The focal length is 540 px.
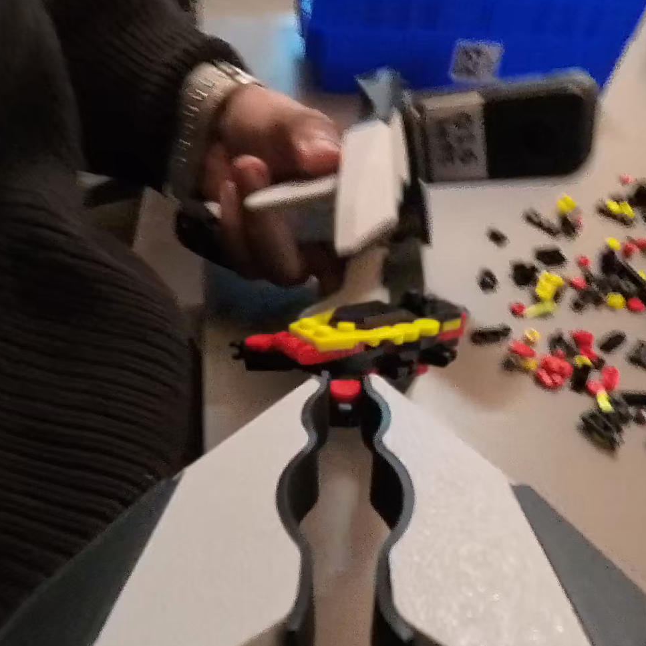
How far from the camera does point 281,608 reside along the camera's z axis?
0.216 ft

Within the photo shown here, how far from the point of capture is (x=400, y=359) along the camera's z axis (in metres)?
0.156

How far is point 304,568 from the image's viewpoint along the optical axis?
0.239ft

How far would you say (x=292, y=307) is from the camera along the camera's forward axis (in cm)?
31.3

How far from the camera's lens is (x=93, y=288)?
0.645 ft

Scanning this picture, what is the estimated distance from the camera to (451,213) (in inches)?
15.50

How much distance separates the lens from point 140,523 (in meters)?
0.082

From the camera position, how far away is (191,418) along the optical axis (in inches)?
10.11
